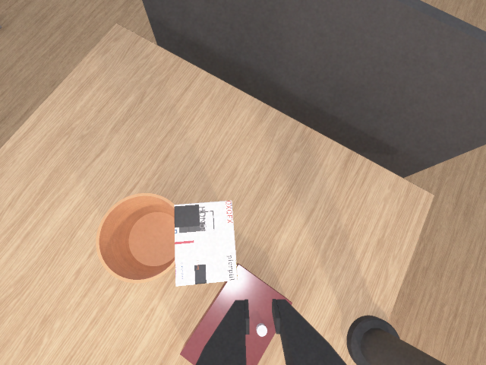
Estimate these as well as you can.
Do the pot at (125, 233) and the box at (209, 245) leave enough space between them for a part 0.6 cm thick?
Yes
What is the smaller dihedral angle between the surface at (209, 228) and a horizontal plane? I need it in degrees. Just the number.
0
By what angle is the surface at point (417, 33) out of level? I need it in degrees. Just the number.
90
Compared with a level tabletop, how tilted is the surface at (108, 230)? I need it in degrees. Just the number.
84
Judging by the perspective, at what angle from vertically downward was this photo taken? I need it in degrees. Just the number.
15
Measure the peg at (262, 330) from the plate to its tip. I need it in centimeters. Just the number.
1.1
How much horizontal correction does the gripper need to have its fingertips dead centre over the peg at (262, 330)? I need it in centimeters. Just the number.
9.9
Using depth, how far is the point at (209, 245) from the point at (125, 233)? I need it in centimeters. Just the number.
28.2
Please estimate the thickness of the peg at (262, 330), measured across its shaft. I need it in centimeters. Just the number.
1.6
